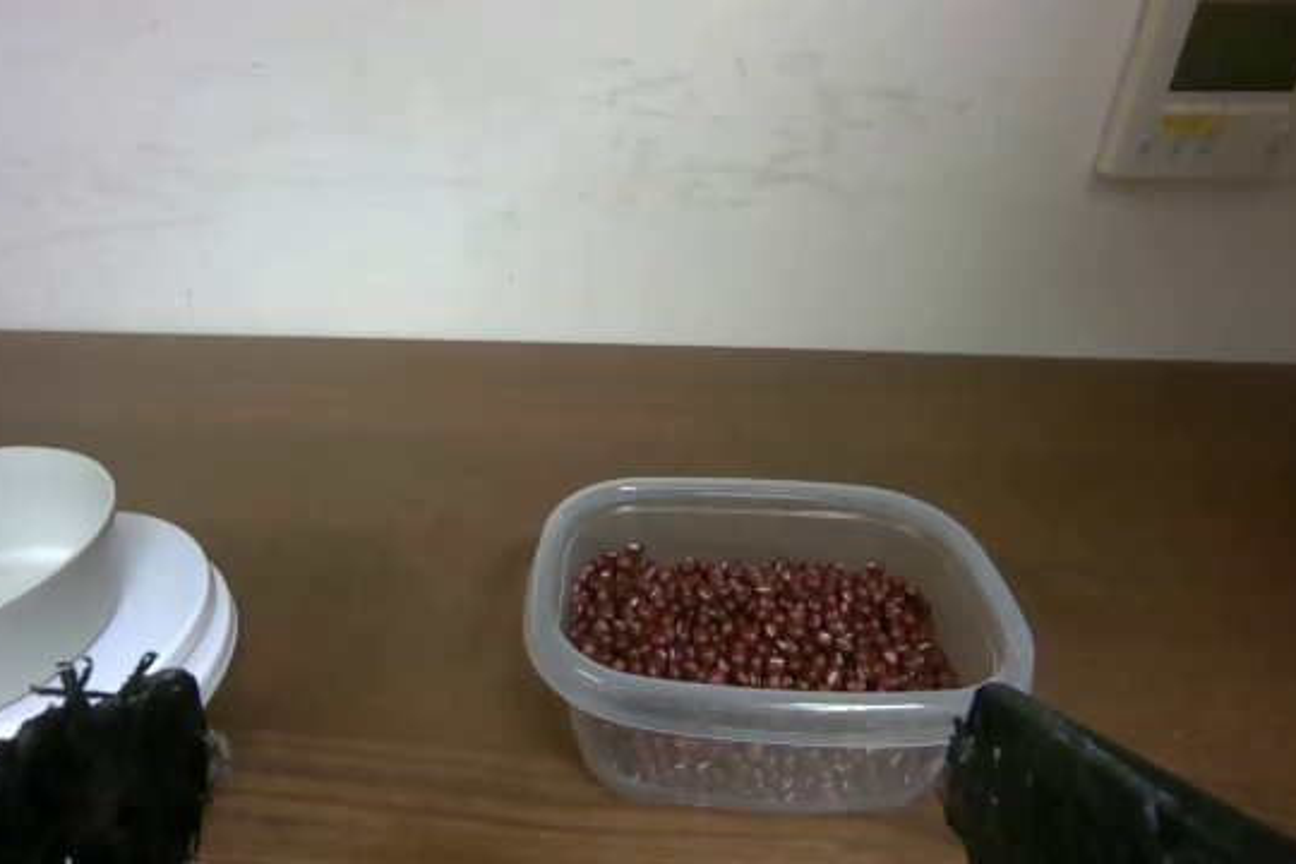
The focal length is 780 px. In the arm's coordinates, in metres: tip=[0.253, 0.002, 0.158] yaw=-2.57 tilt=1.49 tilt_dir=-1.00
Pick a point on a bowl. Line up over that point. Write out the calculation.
Bowl: at (738, 747)
Going straight down, the gripper lands: below the image
Gap right in the image ≈ 0.044 m
Gap up in the image ≈ 0.094 m
Image right, in the arm's axes = (cos(yaw), sin(yaw)) = (cos(-2.57), sin(-2.57)) = (-0.841, -0.541)
Image up, in the arm's axes = (-sin(yaw), cos(yaw)) = (0.541, -0.841)
Move = gap right × image right + gap up × image up = 0.044 × (-0.841, -0.541) + 0.094 × (0.541, -0.841) = (0.014, -0.103) m
Goal = tip + move = (0.253, 0.002) + (0.014, -0.103) = (0.267, -0.101) m
Length of the move = √(0.014² + (-0.103)²) = 0.104 m
Already lined up (within 0.02 m)? 0.104 ≥ 0.02, so no
